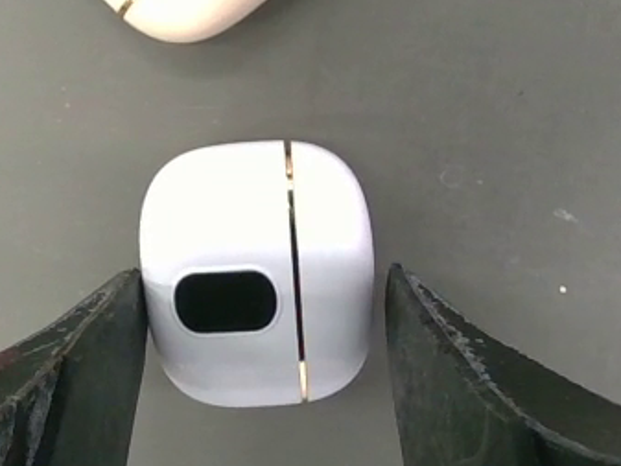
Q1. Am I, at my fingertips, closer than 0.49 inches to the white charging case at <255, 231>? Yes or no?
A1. No.

